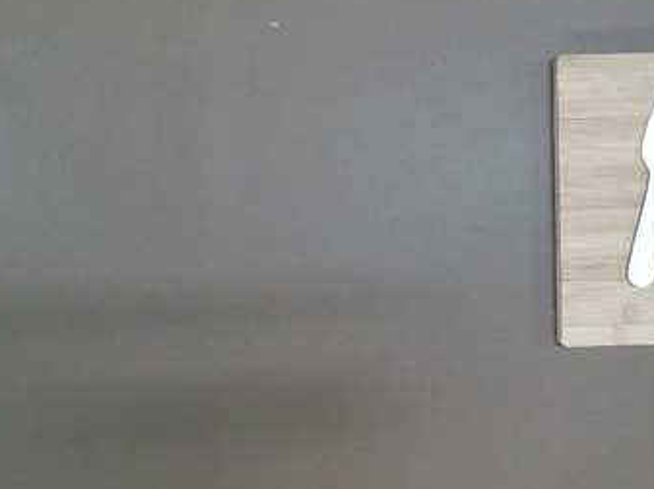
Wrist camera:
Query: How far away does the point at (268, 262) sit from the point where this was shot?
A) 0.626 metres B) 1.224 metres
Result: A
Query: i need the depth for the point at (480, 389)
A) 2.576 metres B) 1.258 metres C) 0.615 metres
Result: C
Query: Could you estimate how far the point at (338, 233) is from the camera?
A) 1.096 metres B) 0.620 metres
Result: B
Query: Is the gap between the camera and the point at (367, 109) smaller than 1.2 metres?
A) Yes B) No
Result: A
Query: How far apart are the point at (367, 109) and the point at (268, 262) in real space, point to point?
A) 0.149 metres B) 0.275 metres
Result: A
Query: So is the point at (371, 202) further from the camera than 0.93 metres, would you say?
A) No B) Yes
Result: A
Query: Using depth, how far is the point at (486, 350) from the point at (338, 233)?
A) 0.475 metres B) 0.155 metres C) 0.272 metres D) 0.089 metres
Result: B
